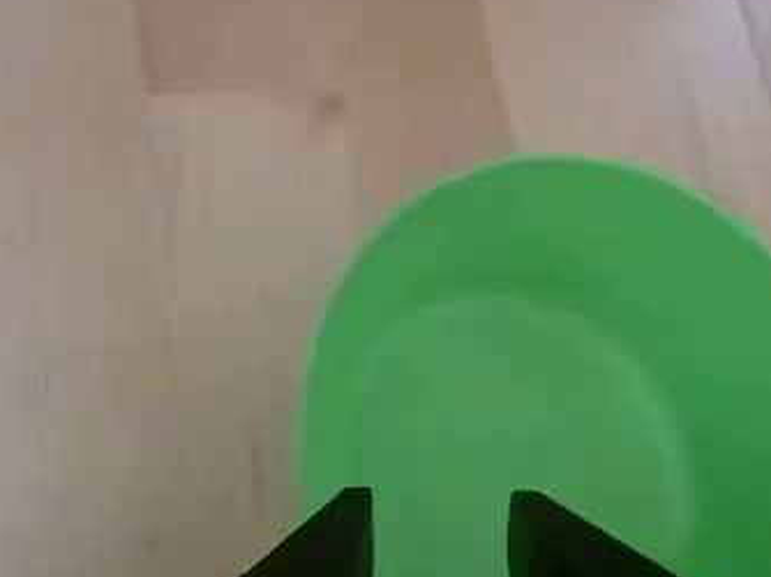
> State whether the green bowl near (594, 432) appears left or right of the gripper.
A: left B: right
B: right
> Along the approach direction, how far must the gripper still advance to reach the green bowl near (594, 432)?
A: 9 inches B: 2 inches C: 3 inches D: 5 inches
C: 3 inches
